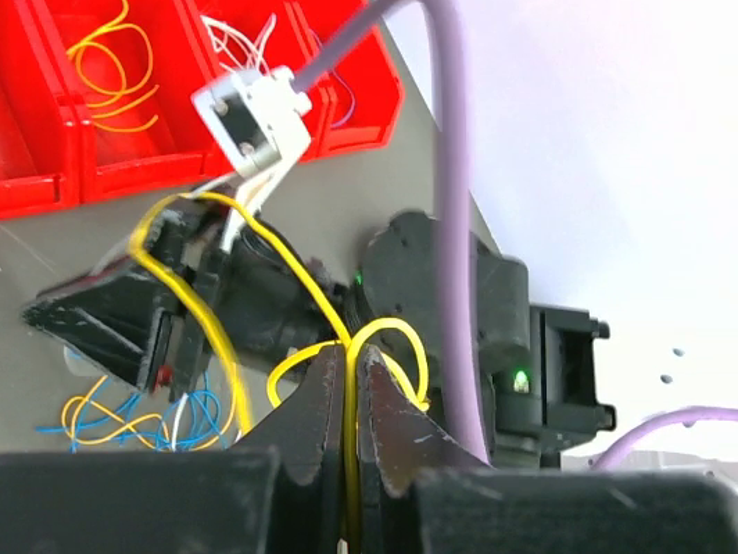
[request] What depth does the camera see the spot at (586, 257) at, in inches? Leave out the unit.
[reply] 31.2
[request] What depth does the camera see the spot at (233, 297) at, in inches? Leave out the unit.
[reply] 9.8
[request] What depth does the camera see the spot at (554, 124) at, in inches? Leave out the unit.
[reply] 29.0
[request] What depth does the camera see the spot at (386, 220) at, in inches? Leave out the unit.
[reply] 26.0
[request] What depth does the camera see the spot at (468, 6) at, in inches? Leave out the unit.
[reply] 28.9
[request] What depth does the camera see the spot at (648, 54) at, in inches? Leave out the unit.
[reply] 25.3
